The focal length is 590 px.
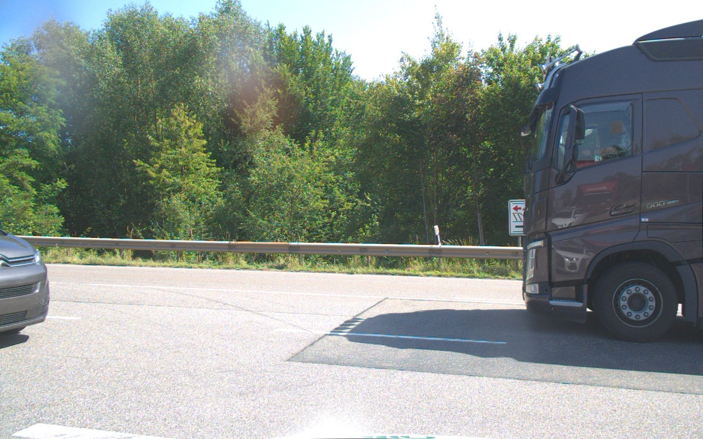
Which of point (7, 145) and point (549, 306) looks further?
point (7, 145)

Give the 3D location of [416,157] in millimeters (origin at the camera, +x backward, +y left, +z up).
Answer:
(-20294, -2051, 1903)

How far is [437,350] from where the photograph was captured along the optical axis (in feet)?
22.4

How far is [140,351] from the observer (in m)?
6.74

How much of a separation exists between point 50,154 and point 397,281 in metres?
25.6

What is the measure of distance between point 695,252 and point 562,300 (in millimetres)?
1672

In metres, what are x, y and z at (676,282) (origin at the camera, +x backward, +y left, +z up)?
(-7.31, -3.95, -0.78)

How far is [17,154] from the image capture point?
31775 mm

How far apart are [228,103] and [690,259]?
33775 millimetres

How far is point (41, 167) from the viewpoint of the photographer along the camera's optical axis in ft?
104

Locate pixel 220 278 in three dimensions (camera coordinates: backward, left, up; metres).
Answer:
(-14.13, 3.26, -1.44)

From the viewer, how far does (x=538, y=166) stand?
795cm

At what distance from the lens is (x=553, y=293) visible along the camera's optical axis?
7804mm

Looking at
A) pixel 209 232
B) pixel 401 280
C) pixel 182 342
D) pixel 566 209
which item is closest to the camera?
pixel 182 342

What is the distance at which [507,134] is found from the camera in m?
18.7

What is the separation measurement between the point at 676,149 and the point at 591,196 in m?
1.12

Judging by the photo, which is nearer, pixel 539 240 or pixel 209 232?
pixel 539 240

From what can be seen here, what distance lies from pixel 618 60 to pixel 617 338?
3373 millimetres

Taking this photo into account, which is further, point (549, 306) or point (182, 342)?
point (549, 306)

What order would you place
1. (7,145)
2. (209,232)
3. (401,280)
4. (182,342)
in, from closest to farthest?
(182,342) → (401,280) → (209,232) → (7,145)

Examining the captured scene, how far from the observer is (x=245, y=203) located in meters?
25.4

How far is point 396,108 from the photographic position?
65.9 ft

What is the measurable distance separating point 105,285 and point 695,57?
1160cm
